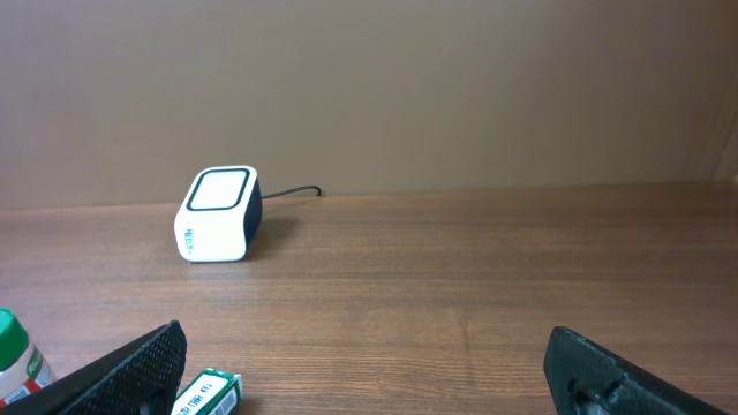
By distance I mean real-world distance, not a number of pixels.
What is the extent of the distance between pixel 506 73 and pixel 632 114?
0.202m

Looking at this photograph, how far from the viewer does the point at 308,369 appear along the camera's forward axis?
0.315 meters

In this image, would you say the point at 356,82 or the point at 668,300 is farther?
the point at 356,82

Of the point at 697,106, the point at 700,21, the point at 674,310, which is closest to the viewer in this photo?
the point at 674,310

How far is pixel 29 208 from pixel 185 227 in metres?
0.453

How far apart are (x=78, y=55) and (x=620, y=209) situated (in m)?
0.824

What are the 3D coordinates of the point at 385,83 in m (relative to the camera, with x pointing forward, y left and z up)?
(0.551, -0.030, 0.181)

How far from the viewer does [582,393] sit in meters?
0.080

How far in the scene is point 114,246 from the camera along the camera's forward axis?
530 mm

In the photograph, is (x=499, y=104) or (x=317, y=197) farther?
(x=317, y=197)

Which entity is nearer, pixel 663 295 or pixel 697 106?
pixel 663 295

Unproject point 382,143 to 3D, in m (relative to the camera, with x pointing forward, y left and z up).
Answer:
(0.592, -0.026, 0.099)

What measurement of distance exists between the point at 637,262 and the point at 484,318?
20.5 cm

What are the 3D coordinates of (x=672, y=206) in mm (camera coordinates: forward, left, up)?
(520, -432, -1)

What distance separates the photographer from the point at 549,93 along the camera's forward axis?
0.545 metres

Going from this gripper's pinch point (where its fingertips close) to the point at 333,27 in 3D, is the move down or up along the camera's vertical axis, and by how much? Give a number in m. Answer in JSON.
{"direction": "up", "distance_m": 0.285}

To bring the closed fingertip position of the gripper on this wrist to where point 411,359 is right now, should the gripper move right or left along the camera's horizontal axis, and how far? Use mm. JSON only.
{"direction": "right", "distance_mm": 39}

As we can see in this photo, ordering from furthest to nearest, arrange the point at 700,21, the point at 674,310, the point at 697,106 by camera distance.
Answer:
the point at 697,106
the point at 700,21
the point at 674,310

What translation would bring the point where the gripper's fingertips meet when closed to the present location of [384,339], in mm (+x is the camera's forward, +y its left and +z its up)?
(245, -17, -86)

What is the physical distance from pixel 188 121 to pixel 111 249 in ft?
0.727

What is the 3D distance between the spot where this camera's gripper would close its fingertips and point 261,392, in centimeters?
24.6

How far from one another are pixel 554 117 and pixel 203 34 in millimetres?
529

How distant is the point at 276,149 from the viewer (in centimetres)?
60.5

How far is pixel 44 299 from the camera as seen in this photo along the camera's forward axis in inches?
16.88

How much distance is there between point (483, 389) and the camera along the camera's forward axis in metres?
0.286

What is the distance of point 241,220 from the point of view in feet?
1.498

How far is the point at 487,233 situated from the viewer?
491 mm
